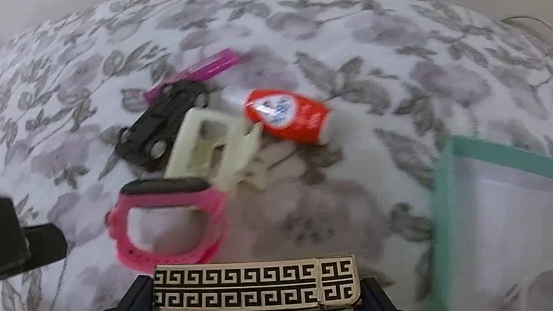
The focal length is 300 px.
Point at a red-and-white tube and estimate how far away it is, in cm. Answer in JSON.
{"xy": [289, 115], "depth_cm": 16.5}
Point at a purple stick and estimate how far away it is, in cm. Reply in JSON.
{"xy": [199, 69], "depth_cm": 21.2}
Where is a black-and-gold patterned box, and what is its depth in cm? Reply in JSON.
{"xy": [255, 286], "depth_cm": 10.7}
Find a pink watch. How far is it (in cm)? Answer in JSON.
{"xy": [170, 225], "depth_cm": 16.7}
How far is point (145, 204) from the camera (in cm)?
12.9
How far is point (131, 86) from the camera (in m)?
0.237
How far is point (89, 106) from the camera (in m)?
0.238
